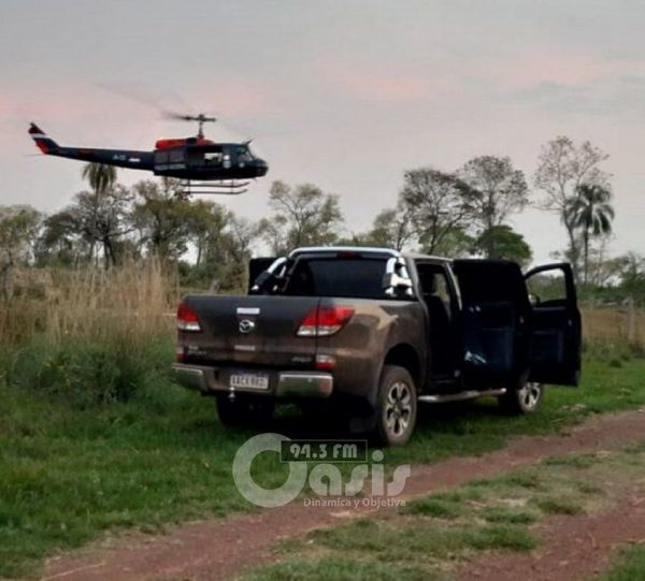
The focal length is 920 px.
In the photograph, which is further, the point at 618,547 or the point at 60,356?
the point at 60,356

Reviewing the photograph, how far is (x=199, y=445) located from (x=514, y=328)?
3543 millimetres

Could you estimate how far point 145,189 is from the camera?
4903cm

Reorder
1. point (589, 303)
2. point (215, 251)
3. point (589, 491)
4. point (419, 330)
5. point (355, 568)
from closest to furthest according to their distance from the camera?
1. point (355, 568)
2. point (589, 491)
3. point (419, 330)
4. point (215, 251)
5. point (589, 303)

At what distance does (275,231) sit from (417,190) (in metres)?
7.14

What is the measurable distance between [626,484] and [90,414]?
518 cm

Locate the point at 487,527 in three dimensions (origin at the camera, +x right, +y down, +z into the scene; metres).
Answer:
(1.03, 1.48, 5.73)

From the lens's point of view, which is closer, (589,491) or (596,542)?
(596,542)

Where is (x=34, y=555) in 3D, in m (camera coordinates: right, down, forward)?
(-1.56, 1.44, 4.98)

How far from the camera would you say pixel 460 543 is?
211 inches

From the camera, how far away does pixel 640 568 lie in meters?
4.95

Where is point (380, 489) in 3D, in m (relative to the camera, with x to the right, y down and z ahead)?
(0.43, 1.49, 6.89)

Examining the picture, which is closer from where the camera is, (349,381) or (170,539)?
(170,539)

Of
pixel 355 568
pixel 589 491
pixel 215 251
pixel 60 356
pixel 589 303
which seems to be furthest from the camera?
pixel 589 303

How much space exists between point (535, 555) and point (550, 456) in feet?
11.0

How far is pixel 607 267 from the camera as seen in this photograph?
44.8 metres

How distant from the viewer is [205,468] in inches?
281

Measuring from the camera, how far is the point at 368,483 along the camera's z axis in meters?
7.03

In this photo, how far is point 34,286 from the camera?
1176cm

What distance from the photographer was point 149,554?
5105mm

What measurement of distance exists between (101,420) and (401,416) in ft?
9.64

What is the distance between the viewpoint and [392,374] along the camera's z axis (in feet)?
27.6

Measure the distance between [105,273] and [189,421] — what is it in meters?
3.35
